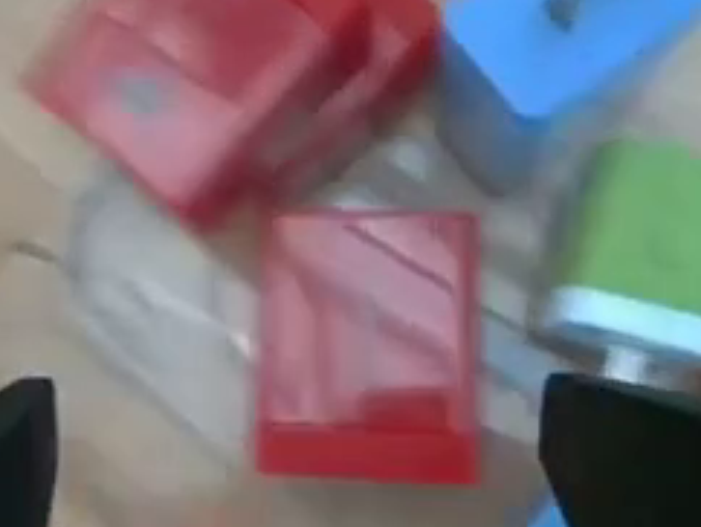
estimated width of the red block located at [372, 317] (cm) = 4
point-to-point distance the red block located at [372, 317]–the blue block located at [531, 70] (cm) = 6
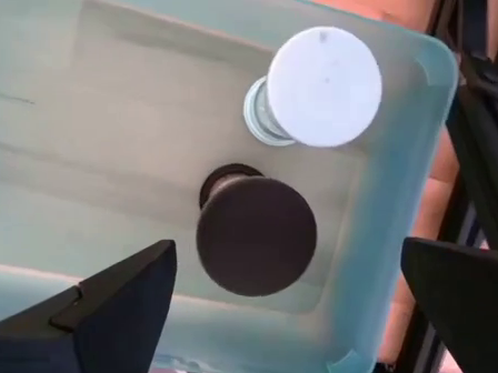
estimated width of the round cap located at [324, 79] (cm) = 4
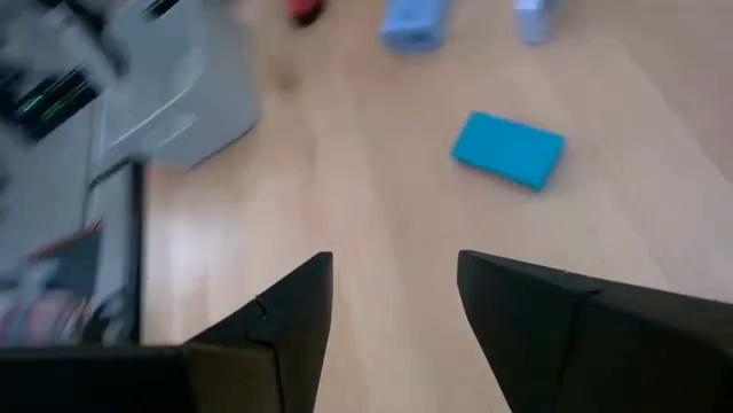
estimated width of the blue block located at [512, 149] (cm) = 3
